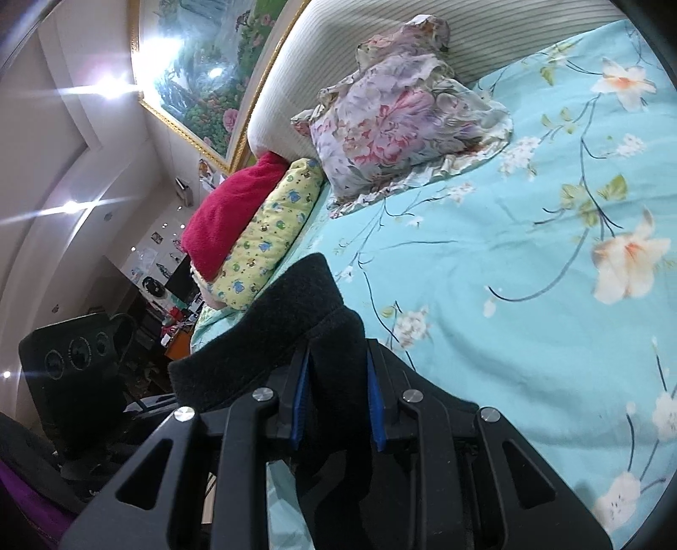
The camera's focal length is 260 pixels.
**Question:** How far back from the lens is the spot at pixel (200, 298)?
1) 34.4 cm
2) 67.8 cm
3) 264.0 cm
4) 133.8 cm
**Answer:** 3

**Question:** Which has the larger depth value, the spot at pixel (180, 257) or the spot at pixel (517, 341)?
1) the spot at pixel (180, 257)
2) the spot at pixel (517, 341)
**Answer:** 1

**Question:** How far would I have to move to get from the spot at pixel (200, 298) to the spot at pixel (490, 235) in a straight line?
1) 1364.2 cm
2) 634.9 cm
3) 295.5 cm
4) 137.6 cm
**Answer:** 3

